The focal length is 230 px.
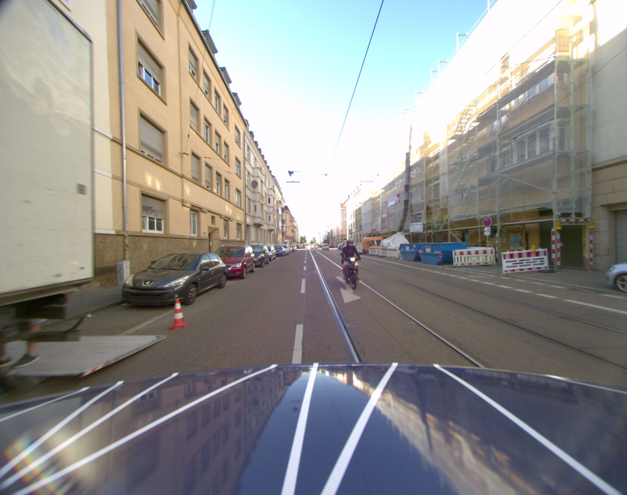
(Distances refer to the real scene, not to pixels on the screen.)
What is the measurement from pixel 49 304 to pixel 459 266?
651 inches

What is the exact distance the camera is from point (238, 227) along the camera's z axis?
976 inches

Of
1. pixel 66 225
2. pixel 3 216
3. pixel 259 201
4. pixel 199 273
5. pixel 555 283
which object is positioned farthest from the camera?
pixel 259 201

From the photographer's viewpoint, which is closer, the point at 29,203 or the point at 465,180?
the point at 29,203

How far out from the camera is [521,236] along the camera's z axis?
44.6 feet

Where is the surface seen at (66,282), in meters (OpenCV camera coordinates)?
(-2.55, 0.36, 2.44)

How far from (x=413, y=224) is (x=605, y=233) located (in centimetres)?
1424

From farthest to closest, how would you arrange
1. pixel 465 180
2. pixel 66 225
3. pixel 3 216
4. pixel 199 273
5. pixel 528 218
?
pixel 465 180 > pixel 528 218 > pixel 199 273 > pixel 66 225 > pixel 3 216

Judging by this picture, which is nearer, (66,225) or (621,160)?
(66,225)

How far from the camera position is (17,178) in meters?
2.02

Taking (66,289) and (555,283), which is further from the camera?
(555,283)

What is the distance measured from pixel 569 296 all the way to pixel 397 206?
22518 mm

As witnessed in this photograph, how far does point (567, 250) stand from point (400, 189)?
57.3 feet

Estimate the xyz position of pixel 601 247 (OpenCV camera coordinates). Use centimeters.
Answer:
(1268, 2, 1014)

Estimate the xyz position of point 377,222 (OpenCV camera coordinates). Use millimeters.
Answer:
(10427, -4072, 37716)

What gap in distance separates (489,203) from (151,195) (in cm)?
1905

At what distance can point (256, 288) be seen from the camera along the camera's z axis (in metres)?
9.43

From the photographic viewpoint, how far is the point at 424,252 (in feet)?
56.9

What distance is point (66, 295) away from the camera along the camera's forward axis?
8.03 feet

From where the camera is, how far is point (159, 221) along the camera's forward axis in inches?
460

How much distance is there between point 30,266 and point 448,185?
69.6 feet

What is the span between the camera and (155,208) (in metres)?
11.4

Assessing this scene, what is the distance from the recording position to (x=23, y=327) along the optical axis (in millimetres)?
2385
